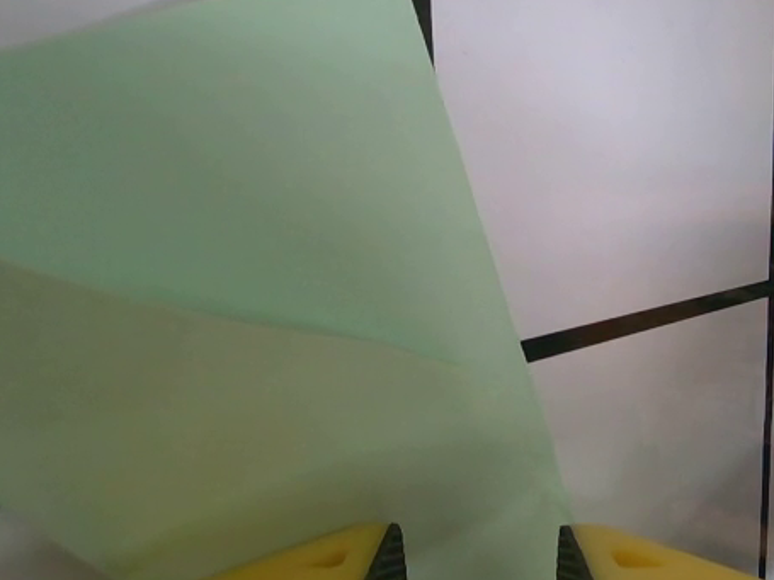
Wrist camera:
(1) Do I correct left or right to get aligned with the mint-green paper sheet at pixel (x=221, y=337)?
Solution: left
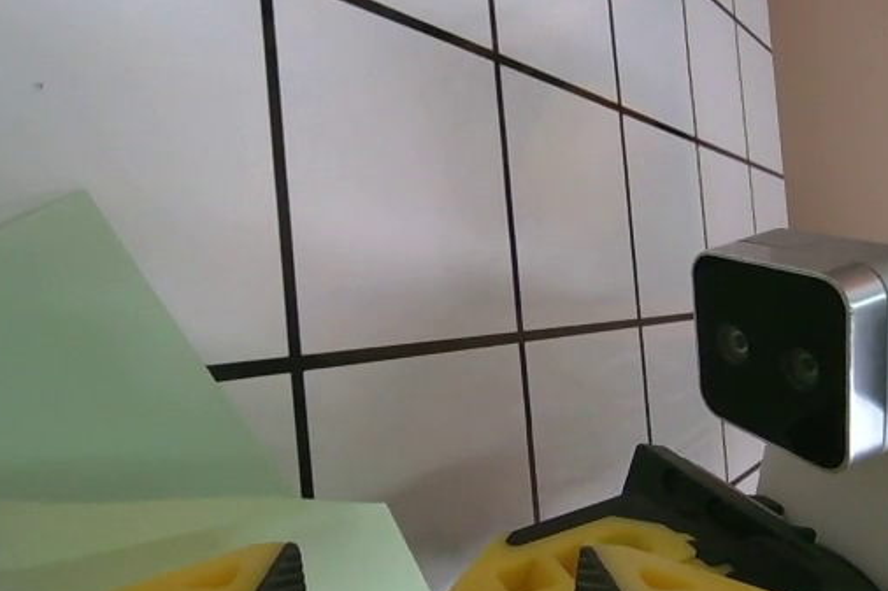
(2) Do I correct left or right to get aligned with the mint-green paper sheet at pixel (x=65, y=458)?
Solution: left
